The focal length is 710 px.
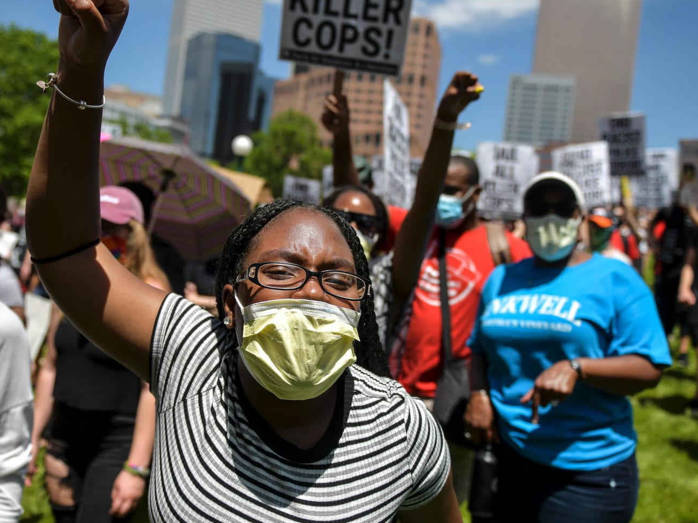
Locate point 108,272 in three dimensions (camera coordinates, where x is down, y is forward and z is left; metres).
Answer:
(0.03, 1.67, 0.58)

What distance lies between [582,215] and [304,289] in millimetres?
2197

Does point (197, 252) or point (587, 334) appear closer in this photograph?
point (587, 334)

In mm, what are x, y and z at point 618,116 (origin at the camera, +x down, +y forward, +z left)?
(-2172, 10932, -4017)

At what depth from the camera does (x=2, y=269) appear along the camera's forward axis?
4220mm

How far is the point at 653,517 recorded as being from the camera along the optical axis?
5.48m

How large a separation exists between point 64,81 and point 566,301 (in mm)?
2380

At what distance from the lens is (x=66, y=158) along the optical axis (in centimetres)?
148

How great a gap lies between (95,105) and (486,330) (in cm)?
230

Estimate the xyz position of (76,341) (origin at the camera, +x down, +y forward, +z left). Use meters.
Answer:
(0.39, 3.40, 1.34)

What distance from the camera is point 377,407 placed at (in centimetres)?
186

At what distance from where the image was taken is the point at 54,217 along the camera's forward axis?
5.01ft

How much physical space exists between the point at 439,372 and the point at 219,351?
212 centimetres

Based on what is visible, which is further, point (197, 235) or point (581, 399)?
point (197, 235)

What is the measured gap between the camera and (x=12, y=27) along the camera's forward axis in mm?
43203

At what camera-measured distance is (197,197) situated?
19.0ft

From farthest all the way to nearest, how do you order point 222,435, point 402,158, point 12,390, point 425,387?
point 402,158, point 425,387, point 12,390, point 222,435

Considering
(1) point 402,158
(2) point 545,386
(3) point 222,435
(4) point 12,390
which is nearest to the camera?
(3) point 222,435

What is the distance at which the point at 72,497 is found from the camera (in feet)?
11.2

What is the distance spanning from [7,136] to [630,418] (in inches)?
1759

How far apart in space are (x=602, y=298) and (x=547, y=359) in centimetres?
35

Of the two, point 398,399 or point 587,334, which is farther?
point 587,334

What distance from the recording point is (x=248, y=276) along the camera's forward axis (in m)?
1.72
